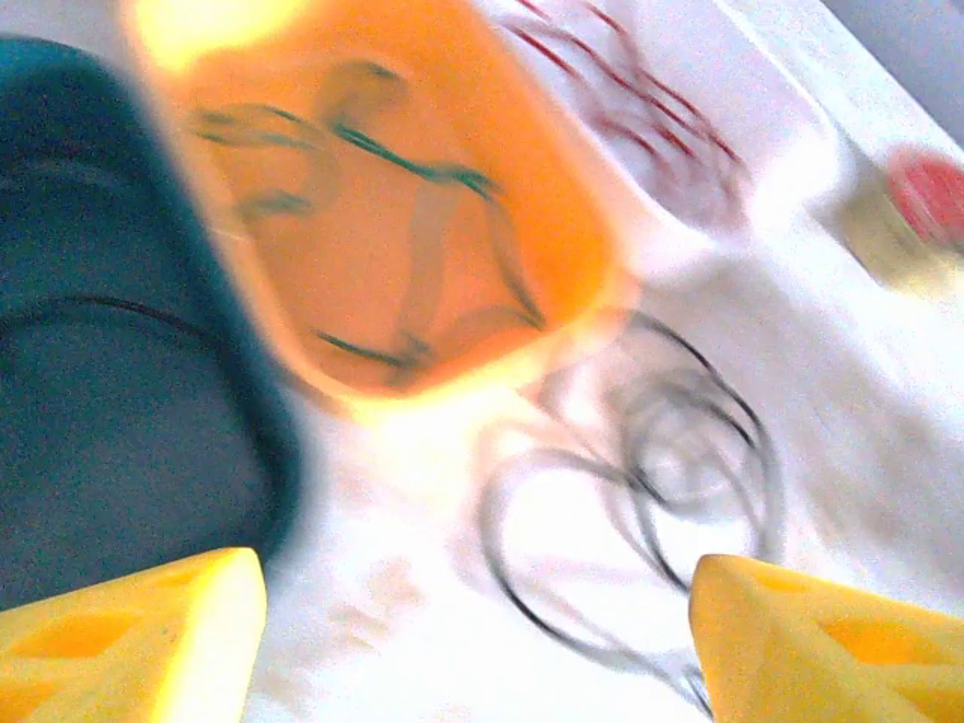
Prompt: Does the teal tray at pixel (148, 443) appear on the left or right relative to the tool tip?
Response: Easy: left.

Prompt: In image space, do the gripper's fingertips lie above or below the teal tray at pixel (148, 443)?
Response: In the shot, the gripper's fingertips are below the teal tray at pixel (148, 443).

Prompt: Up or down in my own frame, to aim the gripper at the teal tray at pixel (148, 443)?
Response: Shift down.

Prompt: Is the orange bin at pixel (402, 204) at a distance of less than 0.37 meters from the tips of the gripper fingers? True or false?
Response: true

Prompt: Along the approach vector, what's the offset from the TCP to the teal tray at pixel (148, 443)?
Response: Still 137 millimeters.

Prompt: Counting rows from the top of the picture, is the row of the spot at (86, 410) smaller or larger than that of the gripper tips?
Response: The row number is smaller for the spot at (86, 410).

